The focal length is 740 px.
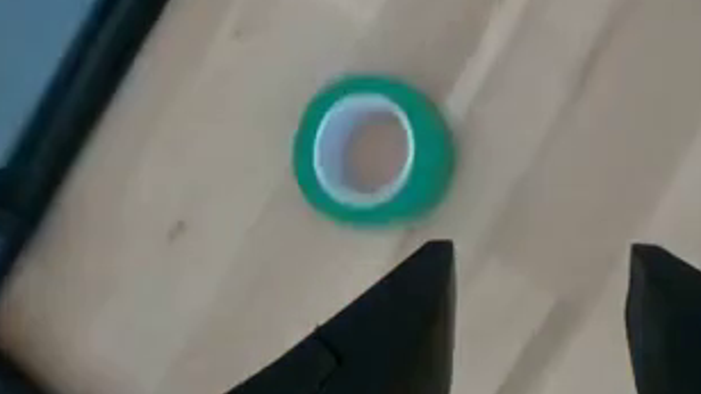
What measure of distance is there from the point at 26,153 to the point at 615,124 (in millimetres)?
271

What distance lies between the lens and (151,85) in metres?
0.36

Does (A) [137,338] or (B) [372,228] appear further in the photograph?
(A) [137,338]

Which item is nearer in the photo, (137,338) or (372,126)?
(372,126)

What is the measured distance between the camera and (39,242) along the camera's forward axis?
1.246ft

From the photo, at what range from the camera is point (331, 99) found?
29.8cm

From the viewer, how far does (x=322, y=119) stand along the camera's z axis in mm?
298

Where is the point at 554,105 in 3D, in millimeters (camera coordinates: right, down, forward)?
(81, -36, 285)

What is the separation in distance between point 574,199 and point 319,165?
10.2cm

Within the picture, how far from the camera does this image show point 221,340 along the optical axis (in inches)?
13.29

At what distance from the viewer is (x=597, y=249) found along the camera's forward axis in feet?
0.90

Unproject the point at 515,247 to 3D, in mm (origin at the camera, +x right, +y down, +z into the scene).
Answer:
(66, 20, 288)

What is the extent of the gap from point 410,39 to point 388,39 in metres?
0.01

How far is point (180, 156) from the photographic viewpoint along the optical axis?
0.35 m

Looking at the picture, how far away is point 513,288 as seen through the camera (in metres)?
0.29

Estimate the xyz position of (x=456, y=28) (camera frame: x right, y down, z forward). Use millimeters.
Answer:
(44, -71, 303)

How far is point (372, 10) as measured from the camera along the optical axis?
0.32 m

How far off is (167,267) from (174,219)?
0.071ft

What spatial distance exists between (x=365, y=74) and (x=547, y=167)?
8.9 cm

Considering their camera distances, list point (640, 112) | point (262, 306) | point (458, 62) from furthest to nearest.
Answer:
point (262, 306) → point (458, 62) → point (640, 112)

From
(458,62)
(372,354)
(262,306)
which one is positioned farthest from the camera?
(262,306)

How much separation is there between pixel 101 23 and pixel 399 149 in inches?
6.19

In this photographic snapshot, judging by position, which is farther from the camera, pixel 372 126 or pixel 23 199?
pixel 23 199
